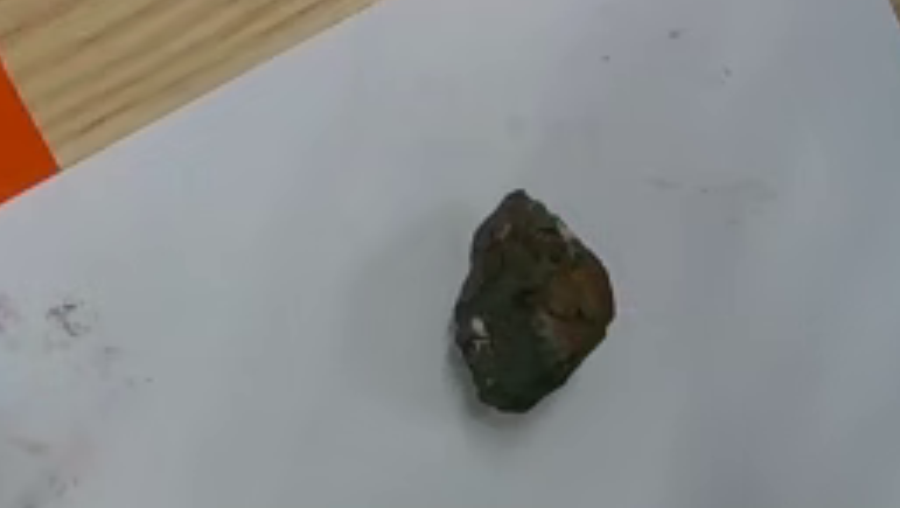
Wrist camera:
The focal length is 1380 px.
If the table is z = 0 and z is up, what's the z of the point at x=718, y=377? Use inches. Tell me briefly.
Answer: It's 0.0 inches up.
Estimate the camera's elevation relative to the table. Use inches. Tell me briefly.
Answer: The camera is at 7.6 inches.
